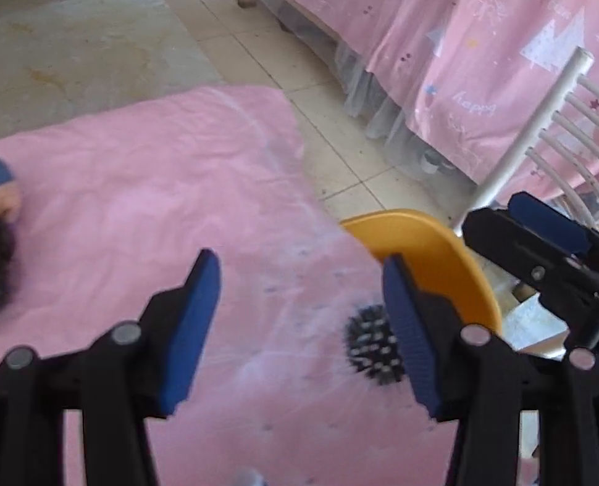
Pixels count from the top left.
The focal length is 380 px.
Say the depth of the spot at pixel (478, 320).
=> 40 cm or so.
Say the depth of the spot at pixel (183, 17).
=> 161 cm or so.
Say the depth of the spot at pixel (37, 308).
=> 18 cm or so.
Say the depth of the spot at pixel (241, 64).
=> 149 cm or so.
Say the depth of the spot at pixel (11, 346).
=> 17 cm or so.
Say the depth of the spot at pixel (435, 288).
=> 46 cm or so.
